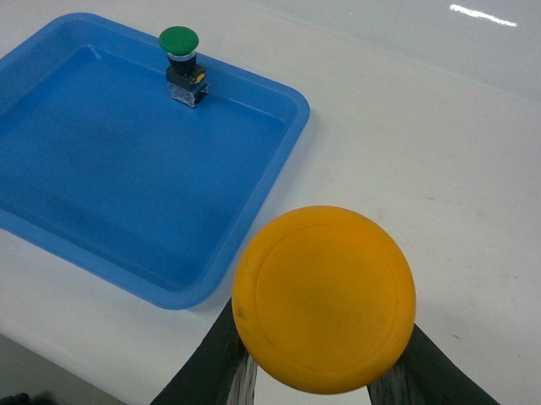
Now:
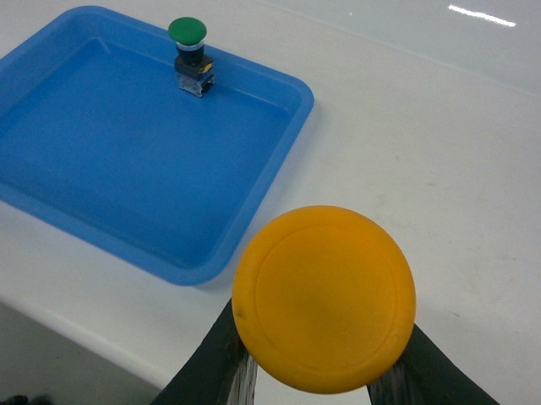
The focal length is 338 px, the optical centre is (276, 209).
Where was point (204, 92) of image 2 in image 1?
[197, 102]
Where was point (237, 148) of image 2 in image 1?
[231, 160]
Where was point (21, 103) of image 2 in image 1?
[8, 113]
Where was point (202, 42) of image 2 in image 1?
[194, 52]
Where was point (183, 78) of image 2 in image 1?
[175, 88]
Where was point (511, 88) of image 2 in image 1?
[512, 97]
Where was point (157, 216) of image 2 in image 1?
[147, 232]
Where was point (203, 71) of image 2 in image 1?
[195, 81]
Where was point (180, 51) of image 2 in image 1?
[172, 62]
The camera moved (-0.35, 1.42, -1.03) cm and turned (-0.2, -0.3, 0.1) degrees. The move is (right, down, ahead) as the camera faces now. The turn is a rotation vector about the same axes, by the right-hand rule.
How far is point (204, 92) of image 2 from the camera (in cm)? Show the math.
Same point in image 1: (197, 102)
Lens distortion: small
Corrected for the turn = (197, 102) rotated by (0.2, 0.3, -0.1) degrees = (199, 101)
Parallax in y = 101 - 92 = 9 px, too small to triangulate
Depth by eye ≈ 39.7 cm
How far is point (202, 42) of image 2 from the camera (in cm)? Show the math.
Same point in image 1: (194, 52)
Lens distortion: small
Corrected for the turn = (194, 52) rotated by (0.2, 0.3, -0.1) degrees = (195, 51)
Parallax in y = 51 - 42 = 9 px, too small to triangulate
Depth by eye ≈ 34.8 cm
